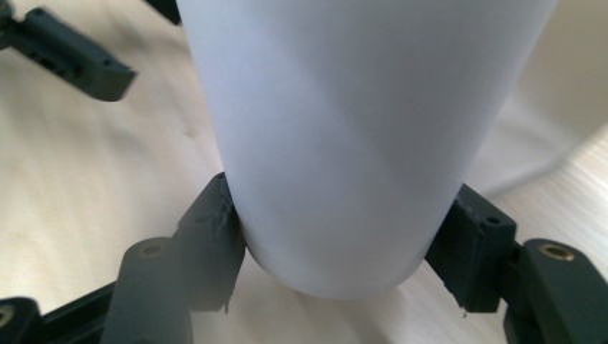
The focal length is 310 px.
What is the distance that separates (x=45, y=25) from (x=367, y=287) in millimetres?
147

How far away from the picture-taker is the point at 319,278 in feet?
0.243

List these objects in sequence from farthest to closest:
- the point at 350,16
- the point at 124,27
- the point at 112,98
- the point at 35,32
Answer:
the point at 124,27, the point at 112,98, the point at 35,32, the point at 350,16

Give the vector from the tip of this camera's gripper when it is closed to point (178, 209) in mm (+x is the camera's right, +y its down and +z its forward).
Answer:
(-64, 11, 26)

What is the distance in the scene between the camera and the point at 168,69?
19.5 cm

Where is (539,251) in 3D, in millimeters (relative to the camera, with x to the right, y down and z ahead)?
(48, 16, 63)

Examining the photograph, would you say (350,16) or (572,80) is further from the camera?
(572,80)

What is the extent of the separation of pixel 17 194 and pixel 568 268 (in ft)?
0.648

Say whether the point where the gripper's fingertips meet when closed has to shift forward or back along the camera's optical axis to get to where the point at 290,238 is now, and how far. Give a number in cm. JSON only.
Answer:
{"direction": "back", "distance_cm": 4.6}

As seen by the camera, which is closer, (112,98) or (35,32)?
(35,32)

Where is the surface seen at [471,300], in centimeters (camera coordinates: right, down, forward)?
(4.0, 3.0, 7.3)

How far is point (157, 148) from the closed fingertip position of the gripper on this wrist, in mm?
97

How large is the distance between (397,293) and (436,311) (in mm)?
15

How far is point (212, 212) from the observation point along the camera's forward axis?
0.075 metres

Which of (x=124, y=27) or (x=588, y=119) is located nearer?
(x=588, y=119)

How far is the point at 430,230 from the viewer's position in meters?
0.069

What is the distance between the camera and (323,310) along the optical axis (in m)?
0.116

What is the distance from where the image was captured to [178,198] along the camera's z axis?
142 millimetres

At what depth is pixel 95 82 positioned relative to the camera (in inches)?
5.13

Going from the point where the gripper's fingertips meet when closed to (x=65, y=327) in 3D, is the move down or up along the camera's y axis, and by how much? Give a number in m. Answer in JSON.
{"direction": "down", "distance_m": 0.022}

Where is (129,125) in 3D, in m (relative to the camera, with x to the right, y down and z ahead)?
(-0.093, -0.025, 0.167)

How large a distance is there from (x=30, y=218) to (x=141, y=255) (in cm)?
11.1

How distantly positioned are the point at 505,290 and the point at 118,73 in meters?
0.152

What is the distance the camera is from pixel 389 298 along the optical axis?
0.393ft

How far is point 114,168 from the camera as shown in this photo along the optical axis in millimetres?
150

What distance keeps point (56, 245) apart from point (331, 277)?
0.396ft

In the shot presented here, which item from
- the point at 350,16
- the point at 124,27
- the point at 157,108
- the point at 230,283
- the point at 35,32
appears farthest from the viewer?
the point at 124,27
